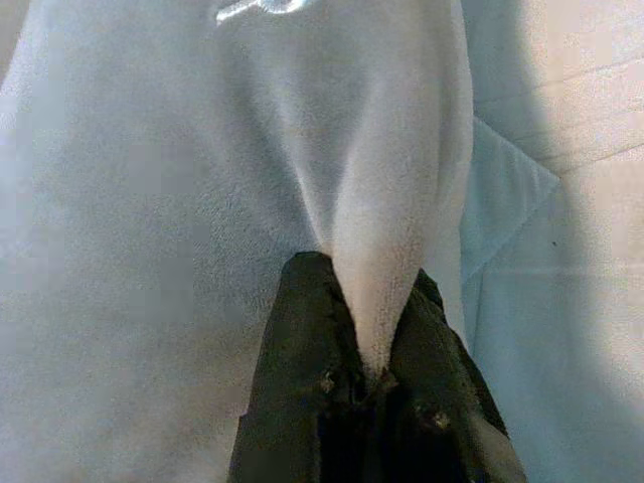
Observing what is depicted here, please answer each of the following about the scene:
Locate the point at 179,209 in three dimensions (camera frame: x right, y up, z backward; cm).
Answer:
(-3.3, 0.7, -9.4)

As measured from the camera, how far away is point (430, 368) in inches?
2.37

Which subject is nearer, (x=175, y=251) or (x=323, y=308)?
(x=323, y=308)

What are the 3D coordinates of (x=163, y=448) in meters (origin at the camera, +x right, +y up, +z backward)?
(-0.035, -0.047, -0.091)

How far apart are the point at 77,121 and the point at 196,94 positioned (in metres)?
0.031

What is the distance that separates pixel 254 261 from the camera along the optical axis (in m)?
0.092

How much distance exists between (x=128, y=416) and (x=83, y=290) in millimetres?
31

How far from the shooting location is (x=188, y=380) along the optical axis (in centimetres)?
9.3

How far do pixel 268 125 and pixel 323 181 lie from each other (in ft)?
0.059

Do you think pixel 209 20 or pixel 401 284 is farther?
pixel 209 20

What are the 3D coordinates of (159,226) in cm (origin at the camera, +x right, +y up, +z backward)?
(-3.7, 0.3, -9.4)

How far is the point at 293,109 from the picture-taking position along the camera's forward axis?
84 millimetres

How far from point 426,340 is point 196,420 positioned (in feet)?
0.191

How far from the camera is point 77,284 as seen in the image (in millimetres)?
96

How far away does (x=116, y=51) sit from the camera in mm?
95

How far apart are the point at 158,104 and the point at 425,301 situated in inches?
2.88

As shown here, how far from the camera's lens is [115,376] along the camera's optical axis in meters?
0.094

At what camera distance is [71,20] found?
0.099m

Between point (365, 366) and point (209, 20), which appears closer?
point (365, 366)

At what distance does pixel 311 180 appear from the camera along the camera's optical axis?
0.083m
